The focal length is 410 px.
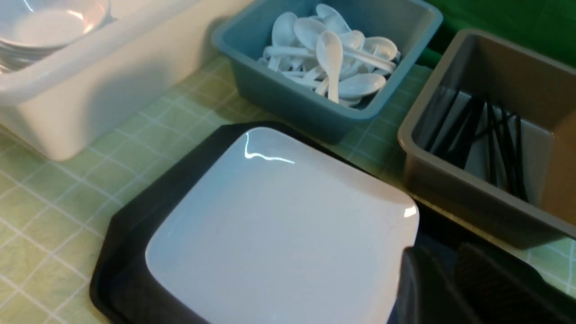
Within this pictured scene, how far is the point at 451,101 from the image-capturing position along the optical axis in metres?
0.574

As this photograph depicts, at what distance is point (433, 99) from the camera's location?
494mm

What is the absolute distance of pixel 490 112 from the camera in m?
0.566

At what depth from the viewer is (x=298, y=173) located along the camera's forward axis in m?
0.480

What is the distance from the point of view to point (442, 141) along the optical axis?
0.529 m

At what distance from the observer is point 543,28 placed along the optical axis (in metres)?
0.577

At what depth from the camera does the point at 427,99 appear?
0.461m

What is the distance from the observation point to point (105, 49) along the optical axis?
1.310ft

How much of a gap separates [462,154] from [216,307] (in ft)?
1.139

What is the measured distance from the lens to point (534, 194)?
487mm

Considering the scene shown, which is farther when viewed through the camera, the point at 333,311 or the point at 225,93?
the point at 225,93

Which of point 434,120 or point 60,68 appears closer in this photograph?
point 60,68

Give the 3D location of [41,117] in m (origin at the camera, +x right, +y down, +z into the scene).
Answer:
(-0.246, -0.051, 0.397)

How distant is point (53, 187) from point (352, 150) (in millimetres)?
345

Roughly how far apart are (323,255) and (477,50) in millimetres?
348

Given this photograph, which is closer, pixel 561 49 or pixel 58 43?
pixel 58 43

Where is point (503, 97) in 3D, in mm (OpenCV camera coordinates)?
(284, -99, 562)

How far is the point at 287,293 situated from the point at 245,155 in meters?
0.179

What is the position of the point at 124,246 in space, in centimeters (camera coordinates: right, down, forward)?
(-16.8, 7.6, 40.4)

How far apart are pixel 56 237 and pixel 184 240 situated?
0.126 meters

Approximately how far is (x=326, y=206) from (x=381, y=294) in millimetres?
110
